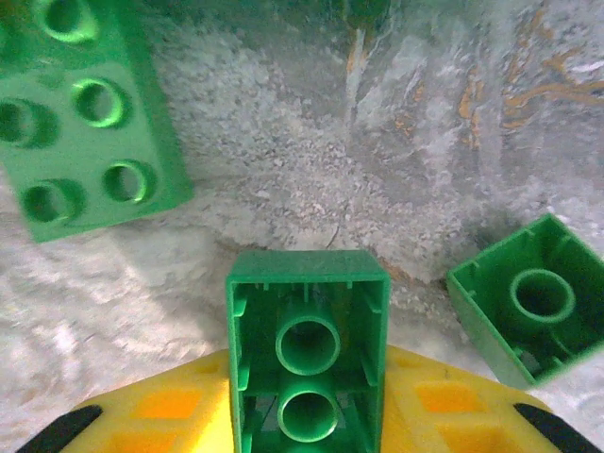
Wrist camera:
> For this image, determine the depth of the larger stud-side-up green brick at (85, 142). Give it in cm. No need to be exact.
Roughly 7 cm.
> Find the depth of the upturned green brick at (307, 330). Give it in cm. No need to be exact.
Roughly 9 cm.
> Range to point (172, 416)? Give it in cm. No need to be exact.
Roughly 7 cm.
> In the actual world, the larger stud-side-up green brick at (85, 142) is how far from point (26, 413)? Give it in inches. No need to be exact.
Roughly 3 in.
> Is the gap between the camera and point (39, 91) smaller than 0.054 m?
No.
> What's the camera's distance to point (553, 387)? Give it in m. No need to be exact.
Roughly 0.12 m.
